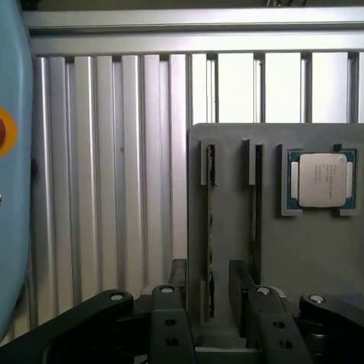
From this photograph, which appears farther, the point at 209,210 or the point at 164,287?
the point at 209,210

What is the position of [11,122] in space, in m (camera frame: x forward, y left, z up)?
(0.213, 0.122, 0.042)

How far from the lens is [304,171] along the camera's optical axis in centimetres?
23.2

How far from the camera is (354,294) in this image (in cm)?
24.9

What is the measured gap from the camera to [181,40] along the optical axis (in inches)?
9.87

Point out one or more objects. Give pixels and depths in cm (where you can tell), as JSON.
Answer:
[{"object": "ribbed table", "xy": [116, 167], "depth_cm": 25.9}, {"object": "processor chip", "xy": [322, 179], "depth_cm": 23.2}, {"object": "grey holder", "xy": [319, 250], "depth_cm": 24.8}, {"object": "ram", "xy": [207, 199]}]

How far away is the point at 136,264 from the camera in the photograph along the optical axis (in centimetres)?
25.8

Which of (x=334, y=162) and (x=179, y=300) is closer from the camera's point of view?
(x=179, y=300)

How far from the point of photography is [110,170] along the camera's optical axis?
0.841 ft

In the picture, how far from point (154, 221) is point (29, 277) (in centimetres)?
12.1

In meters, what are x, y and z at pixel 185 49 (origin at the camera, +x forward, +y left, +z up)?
(0.250, -0.003, 0.111)

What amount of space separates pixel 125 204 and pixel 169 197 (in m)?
0.039

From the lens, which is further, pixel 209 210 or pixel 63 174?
pixel 63 174

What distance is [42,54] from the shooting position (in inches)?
9.91

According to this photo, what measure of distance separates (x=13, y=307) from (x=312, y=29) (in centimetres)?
33.1

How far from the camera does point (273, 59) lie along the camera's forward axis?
0.250 m

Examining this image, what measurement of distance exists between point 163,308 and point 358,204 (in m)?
0.204

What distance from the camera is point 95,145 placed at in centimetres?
25.7
